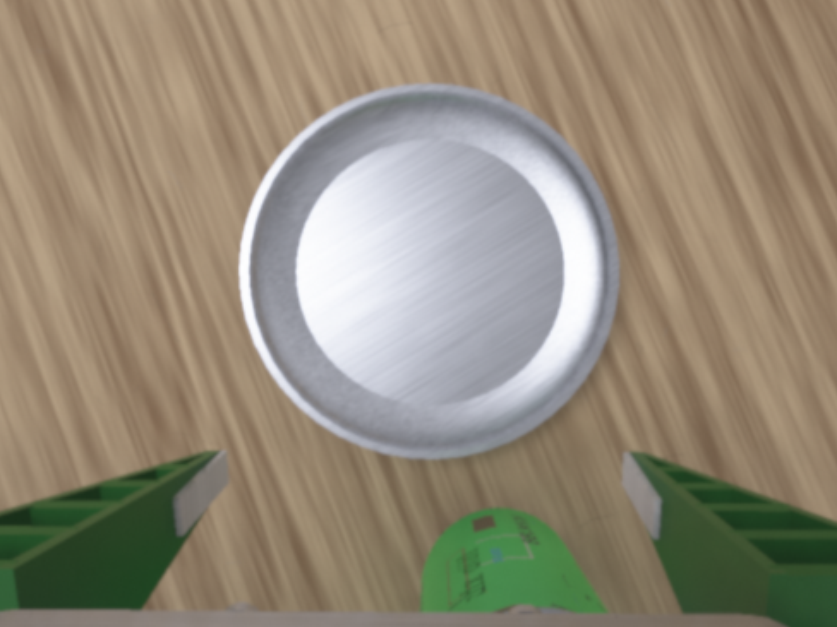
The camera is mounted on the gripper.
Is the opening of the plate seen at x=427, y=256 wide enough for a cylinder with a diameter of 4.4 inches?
yes

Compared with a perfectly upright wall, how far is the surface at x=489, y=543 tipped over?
around 0 degrees

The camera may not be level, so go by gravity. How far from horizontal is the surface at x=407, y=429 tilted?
around 25 degrees

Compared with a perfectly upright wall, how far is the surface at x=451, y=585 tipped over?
around 0 degrees

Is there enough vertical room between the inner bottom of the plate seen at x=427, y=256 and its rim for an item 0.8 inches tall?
no

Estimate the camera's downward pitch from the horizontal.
around 87 degrees

